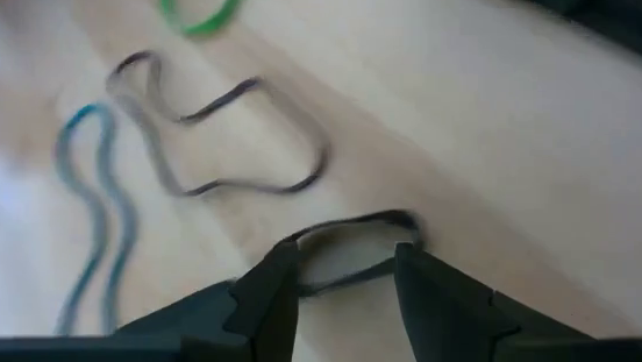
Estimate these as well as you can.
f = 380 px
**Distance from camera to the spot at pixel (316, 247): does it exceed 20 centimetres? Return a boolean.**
False

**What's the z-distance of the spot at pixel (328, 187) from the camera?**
Maybe 14.6 centimetres.

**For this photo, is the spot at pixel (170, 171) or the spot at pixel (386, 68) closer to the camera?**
The spot at pixel (386, 68) is closer.

